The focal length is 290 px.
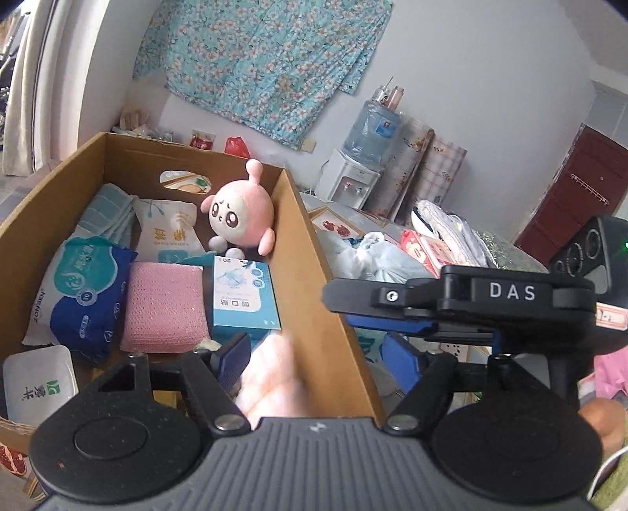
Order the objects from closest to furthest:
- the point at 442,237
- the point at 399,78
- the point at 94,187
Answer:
the point at 94,187
the point at 442,237
the point at 399,78

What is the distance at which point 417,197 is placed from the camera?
6.244ft

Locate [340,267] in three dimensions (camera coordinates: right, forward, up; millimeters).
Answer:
(25, 307, 2)

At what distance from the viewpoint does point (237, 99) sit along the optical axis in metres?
1.476

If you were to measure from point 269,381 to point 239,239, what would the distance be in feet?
0.644

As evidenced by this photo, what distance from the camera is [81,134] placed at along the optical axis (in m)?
0.953

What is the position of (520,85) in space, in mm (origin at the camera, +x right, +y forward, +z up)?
(1587, 1543, 1425)

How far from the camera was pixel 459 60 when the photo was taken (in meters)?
1.439

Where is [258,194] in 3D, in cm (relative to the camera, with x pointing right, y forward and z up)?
(-7.4, 35.5, 9.3)

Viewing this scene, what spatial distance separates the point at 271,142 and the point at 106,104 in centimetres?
103.2

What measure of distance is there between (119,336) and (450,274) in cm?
26.0

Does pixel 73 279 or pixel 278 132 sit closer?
pixel 73 279

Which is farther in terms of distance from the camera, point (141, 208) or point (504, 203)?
point (504, 203)

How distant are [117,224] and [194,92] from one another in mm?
1542

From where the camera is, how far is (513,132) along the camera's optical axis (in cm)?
177.9

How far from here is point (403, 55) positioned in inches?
55.94

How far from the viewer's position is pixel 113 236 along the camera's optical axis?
278mm

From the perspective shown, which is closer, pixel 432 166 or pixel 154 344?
pixel 154 344

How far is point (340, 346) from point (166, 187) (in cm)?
33.0

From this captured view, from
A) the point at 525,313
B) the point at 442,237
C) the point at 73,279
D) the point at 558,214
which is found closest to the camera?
the point at 525,313

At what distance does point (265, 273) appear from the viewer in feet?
1.099

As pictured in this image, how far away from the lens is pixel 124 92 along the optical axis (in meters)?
1.190

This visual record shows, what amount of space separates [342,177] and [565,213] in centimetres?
219.9
